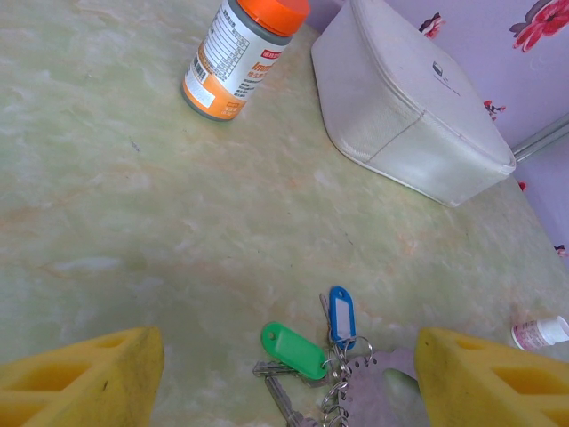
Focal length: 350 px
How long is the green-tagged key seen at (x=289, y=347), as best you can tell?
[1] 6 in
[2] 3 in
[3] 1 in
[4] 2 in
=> [4]
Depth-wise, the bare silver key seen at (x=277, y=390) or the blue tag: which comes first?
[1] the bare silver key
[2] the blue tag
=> [1]
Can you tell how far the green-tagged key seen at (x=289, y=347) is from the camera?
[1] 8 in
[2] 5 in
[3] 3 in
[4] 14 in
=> [1]
